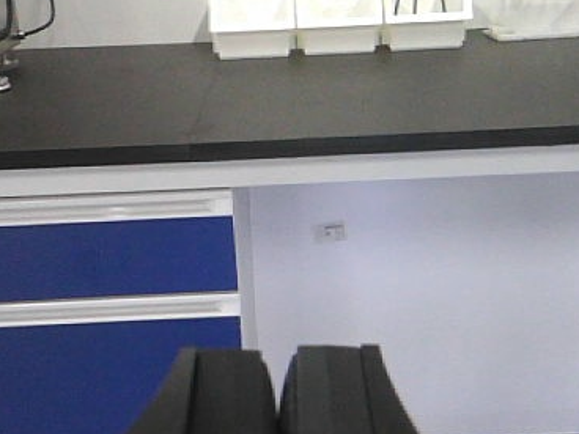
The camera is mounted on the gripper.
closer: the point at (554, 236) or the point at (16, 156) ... the point at (16, 156)
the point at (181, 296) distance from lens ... 1.020 m
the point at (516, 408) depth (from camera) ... 1.514 m
